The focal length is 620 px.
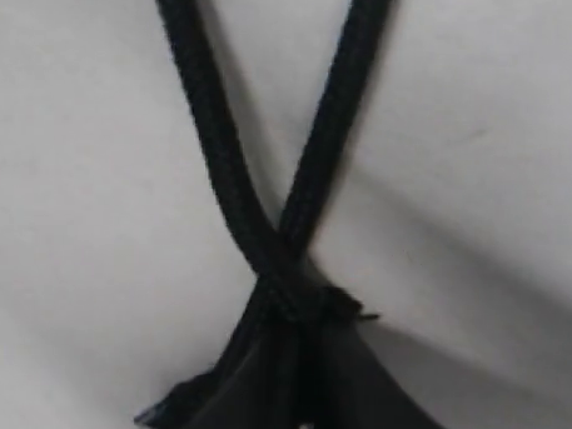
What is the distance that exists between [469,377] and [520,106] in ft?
0.166

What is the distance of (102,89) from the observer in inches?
5.02

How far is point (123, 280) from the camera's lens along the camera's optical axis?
5.38 inches

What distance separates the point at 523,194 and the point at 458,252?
1.5cm

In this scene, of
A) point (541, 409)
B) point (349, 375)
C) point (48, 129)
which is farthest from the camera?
point (48, 129)

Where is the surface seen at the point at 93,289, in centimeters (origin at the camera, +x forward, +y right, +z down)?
(14.0, -4.3, 1.7)

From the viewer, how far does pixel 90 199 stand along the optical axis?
0.134 m

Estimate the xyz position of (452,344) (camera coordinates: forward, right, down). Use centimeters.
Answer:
(11.6, 3.1, 2.4)

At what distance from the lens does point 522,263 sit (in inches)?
4.27

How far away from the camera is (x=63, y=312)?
14.4 cm

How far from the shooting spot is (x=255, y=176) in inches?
4.77

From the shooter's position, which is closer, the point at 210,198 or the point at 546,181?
the point at 546,181

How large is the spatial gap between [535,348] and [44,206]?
0.106 m

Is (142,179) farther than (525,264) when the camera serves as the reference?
Yes

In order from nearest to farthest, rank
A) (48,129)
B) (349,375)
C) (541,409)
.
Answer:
1. (349,375)
2. (541,409)
3. (48,129)

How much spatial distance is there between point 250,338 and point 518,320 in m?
0.052

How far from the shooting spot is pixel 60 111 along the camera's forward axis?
0.433 ft

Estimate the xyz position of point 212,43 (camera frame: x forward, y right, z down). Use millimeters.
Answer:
(118, -14, -32)

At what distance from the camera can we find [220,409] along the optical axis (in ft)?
0.269

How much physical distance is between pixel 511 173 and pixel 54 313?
10.5 centimetres

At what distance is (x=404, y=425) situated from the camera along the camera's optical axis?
0.256 feet

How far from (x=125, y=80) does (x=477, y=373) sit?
89 mm

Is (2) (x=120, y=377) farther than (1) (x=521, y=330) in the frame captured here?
Yes
